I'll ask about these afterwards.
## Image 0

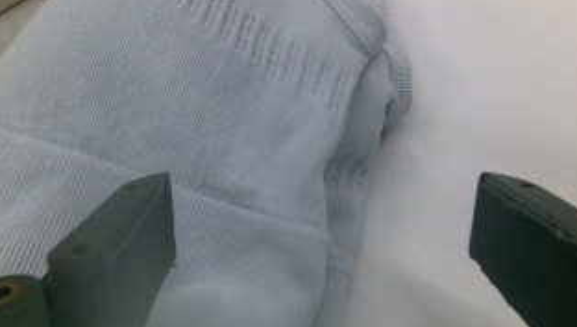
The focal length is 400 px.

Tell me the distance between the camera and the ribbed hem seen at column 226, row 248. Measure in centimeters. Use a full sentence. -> The z-distance from the camera to the ribbed hem seen at column 226, row 248 is 10.3 centimeters.
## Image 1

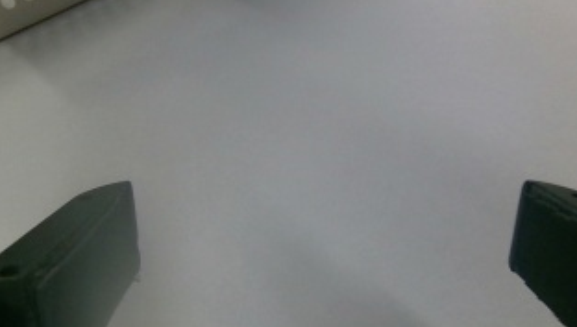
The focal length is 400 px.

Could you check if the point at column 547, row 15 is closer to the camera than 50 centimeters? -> Yes
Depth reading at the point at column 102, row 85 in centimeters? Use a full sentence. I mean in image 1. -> The point at column 102, row 85 sits 25.1 centimeters from the camera.
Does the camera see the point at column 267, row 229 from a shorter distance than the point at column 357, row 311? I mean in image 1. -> No
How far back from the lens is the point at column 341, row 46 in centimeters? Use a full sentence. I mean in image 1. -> The point at column 341, row 46 appears at a camera distance of 24.7 centimeters.
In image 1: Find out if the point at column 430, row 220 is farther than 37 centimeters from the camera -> No
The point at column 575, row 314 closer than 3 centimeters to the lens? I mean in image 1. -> No
